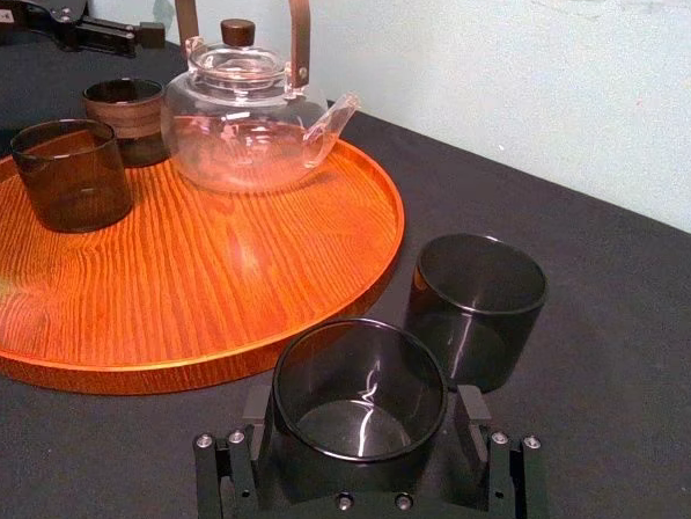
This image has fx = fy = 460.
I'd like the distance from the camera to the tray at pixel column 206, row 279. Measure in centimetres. Maybe 29.4 cm.
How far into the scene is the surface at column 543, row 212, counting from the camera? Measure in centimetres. Estimated at 39.5 cm.
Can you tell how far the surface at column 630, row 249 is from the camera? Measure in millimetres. Roughly 357 mm from the viewpoint.
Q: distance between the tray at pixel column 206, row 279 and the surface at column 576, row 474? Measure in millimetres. They're about 231 mm apart.
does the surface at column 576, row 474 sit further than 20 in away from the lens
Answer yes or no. no
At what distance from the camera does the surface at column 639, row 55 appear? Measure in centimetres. Estimated at 36.6 cm.
